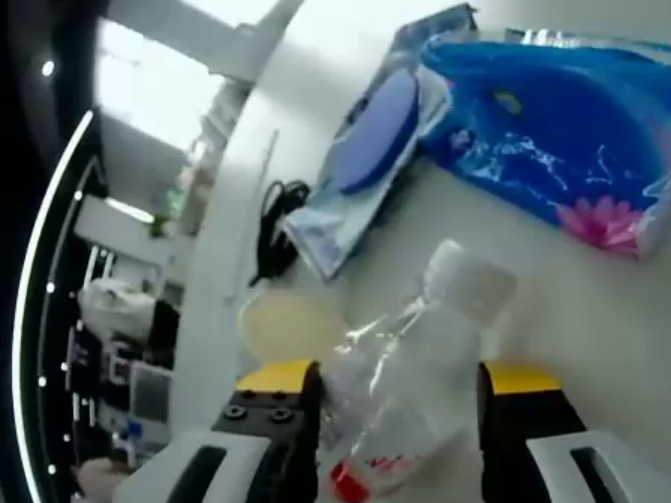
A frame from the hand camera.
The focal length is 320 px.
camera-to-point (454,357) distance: 9.9 centimetres
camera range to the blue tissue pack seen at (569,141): 8.9 centimetres
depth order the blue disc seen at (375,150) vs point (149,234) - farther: Point (149,234)
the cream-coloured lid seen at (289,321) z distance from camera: 18.2 centimetres
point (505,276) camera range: 9.6 centimetres
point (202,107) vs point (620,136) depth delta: 316.3 centimetres
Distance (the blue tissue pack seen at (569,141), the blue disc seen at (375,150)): 13.5 centimetres
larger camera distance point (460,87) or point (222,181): Point (222,181)
